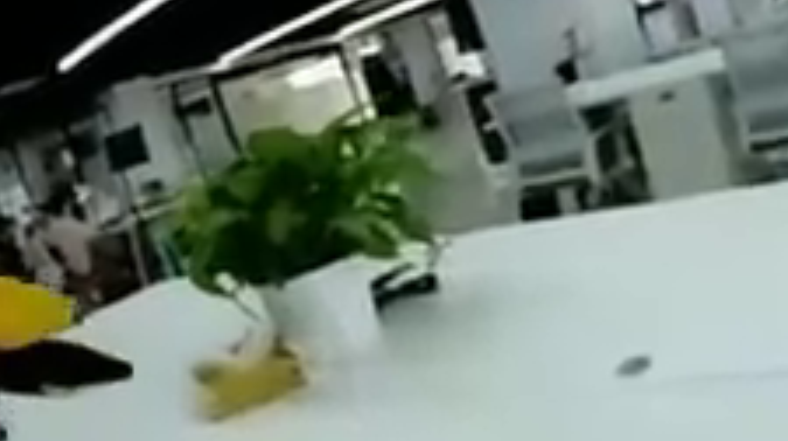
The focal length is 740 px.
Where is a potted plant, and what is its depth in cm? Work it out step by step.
Position in the image: (313, 204)
Edge pixels: (256, 297), (382, 119)
Apparent span = √((382 - 256)² + (297 - 119)²) = 218 px
True span ≈ 29.5 cm
Depth = focal length × true span / apparent span = 740 × 29.5 / 218 = 100.1 cm
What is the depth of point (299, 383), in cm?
94.2
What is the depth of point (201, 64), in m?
5.792
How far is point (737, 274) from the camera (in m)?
0.760
